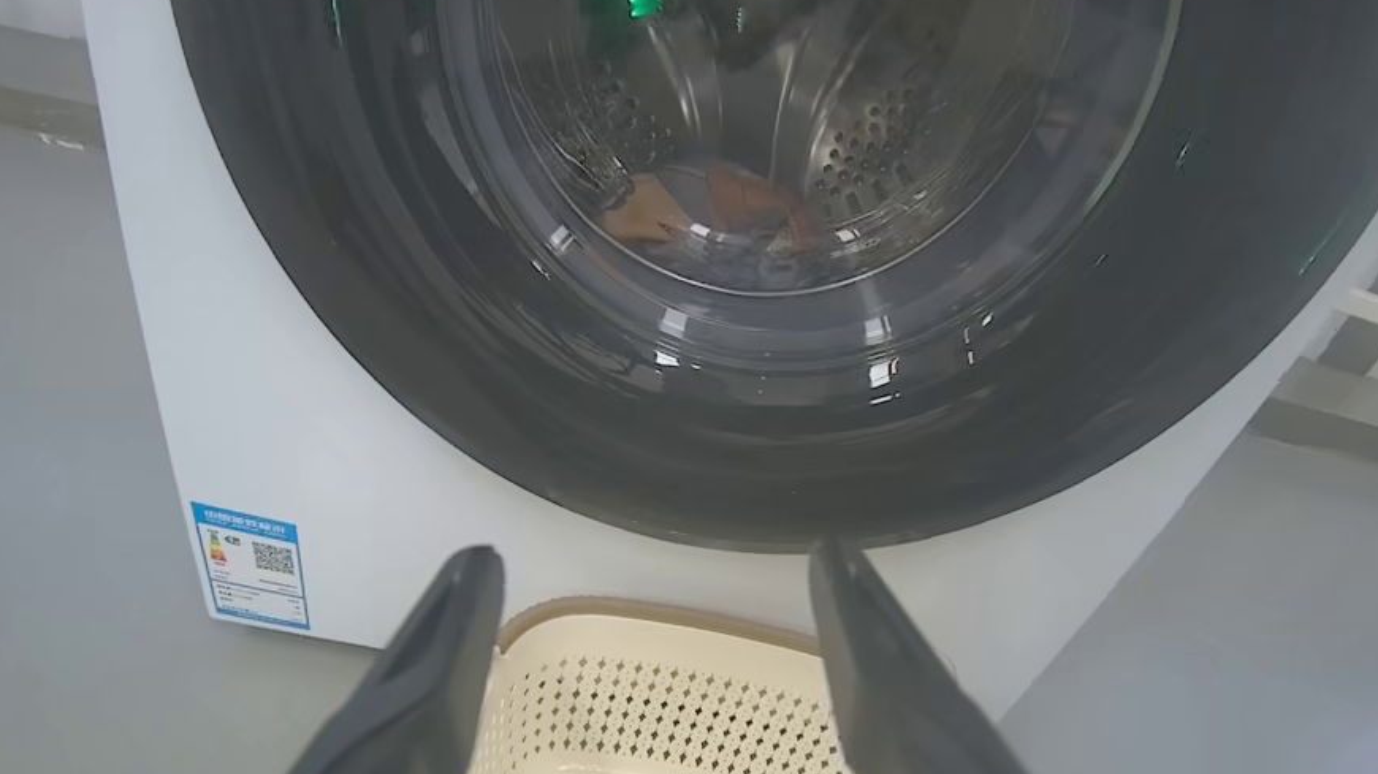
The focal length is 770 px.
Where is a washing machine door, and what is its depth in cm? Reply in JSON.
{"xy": [298, 273], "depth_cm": 33.9}
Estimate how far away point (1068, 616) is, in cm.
48.5
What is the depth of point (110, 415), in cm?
66.7
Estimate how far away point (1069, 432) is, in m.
0.357
